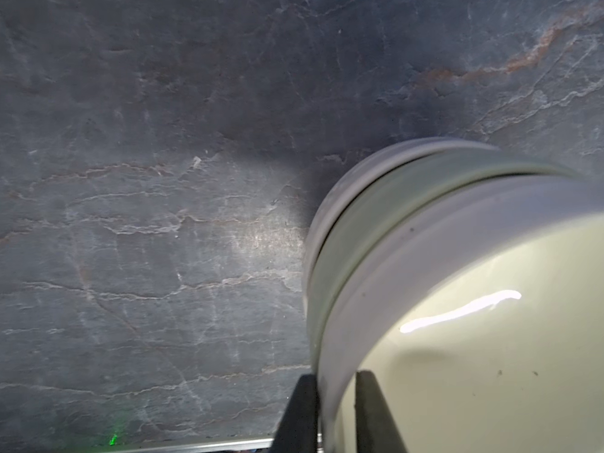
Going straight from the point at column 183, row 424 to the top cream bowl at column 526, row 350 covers 233 millimeters.
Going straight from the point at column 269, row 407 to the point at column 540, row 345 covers 184 millimeters.
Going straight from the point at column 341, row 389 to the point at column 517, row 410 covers 99 millimeters.
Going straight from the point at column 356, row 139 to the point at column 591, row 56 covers 141 millimeters.
